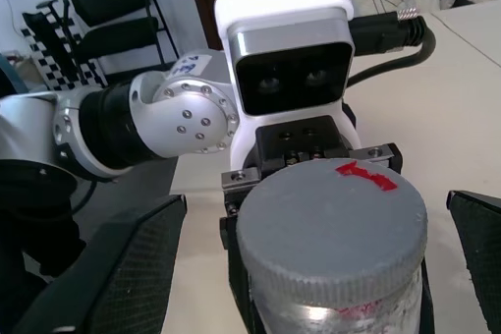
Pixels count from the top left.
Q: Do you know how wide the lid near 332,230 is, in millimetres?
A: 42 mm
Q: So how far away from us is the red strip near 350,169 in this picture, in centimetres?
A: 10.4 cm
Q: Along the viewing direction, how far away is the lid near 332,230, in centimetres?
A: 8.6 cm
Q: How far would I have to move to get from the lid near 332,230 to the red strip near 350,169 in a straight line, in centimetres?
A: 2.3 cm
